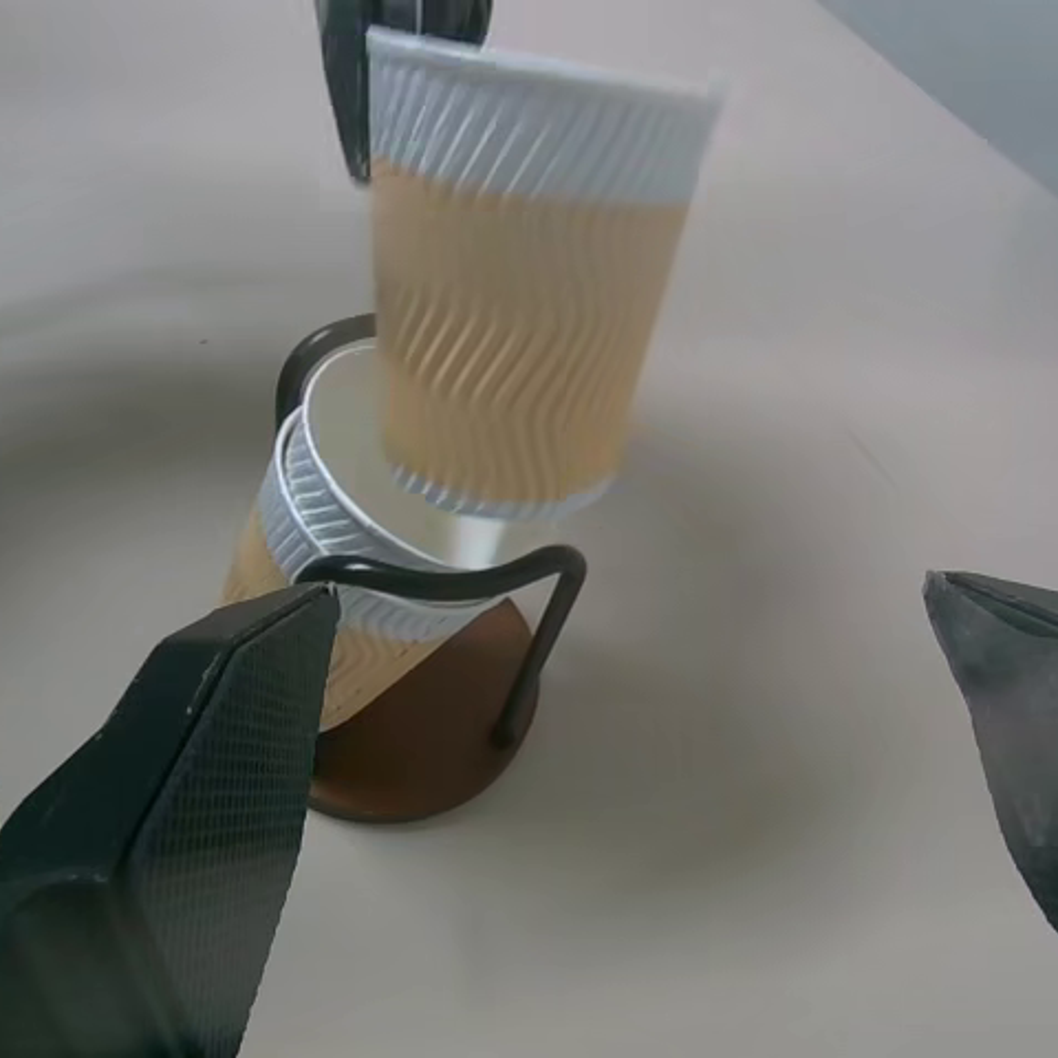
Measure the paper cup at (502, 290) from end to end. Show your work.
Actual size ≈ 8.6 cm
Edge pixels: (462, 512), (545, 61)
Size in pixels = √((545 − 462)² + (512 − 61)²) = 459 px
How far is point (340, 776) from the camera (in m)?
0.260
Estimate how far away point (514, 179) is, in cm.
14.1
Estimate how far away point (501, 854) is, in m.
0.265
